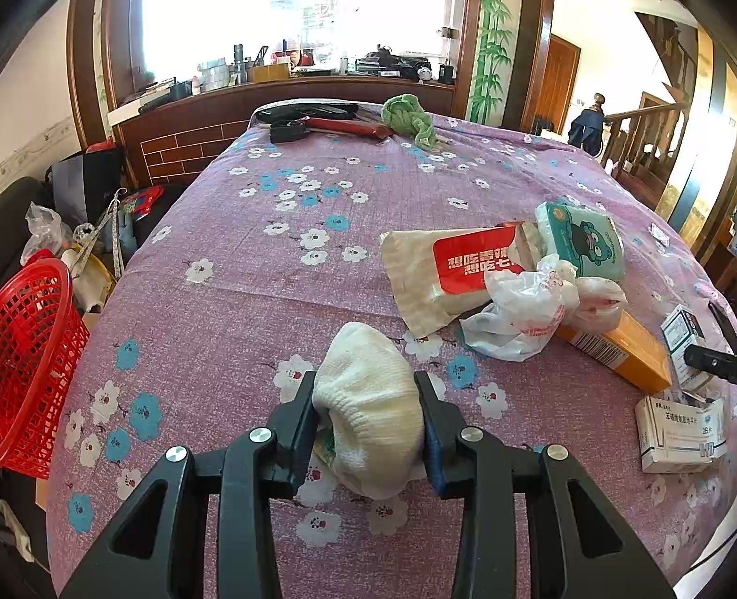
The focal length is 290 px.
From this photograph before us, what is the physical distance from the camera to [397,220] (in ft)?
0.803

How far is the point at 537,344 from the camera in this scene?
5.03 inches

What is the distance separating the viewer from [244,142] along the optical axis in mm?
392

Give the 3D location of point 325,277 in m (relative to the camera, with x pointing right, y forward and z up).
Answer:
(-0.028, 0.190, 0.014)

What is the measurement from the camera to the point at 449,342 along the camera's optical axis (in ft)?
0.527

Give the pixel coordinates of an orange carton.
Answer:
(623, 349)

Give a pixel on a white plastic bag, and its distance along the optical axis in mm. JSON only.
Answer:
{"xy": [519, 316], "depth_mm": 124}

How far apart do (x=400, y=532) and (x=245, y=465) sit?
0.252 feet

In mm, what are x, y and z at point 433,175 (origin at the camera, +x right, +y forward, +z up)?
(79, 326, 152)

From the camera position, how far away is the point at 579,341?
0.154 metres

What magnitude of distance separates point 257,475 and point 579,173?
26.90 inches

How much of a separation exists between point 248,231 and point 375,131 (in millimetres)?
295

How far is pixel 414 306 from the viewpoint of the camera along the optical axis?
0.556ft

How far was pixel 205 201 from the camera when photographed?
0.843ft

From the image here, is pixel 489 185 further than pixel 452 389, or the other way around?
pixel 489 185

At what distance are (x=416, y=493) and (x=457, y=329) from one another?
0.097 meters

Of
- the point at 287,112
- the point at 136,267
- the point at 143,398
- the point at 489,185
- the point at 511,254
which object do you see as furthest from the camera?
the point at 287,112

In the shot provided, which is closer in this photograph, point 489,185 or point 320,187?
point 320,187

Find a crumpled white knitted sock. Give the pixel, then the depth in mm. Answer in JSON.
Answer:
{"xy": [369, 411], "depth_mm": 79}

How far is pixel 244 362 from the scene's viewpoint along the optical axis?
0.143m
